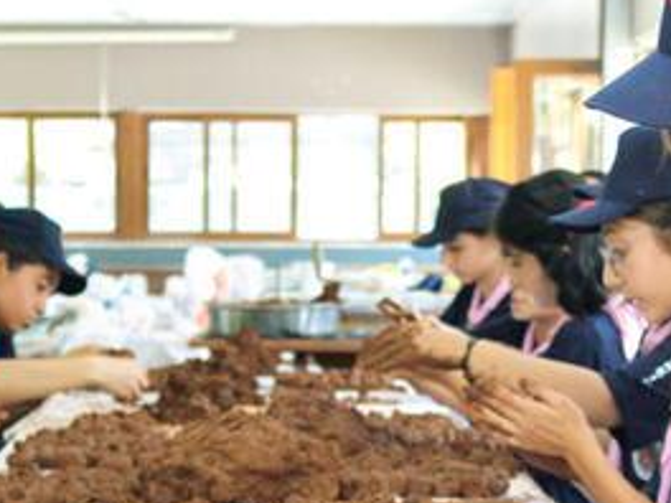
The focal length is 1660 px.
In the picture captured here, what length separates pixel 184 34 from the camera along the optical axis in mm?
14638

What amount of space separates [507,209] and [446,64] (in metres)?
11.8

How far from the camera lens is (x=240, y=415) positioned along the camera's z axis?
9.69 feet

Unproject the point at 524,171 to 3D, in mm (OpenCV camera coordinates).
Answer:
(1109, -468, 9781)

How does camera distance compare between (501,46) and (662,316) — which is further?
(501,46)

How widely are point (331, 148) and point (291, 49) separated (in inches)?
39.3

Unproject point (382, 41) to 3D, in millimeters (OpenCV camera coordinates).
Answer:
(437, -1956, 15569)

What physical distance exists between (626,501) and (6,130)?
1349cm

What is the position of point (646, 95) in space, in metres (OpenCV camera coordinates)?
(0.28, -0.14, 1.49)

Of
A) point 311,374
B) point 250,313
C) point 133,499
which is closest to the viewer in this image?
point 133,499

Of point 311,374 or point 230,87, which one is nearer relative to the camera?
point 311,374

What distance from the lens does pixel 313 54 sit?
15523mm

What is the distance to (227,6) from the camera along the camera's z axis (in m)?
14.2

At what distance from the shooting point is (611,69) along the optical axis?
8858 mm

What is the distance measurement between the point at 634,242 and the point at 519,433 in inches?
15.3

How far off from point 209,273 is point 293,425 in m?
7.18

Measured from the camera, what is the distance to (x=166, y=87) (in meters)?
15.5

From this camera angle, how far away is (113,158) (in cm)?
1558

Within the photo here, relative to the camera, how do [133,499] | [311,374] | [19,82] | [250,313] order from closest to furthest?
[133,499] < [311,374] < [250,313] < [19,82]

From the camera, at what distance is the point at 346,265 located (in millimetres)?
15301

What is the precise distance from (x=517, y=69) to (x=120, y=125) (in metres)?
6.47

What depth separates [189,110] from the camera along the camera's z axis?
611 inches

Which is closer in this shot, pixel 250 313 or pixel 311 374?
pixel 311 374
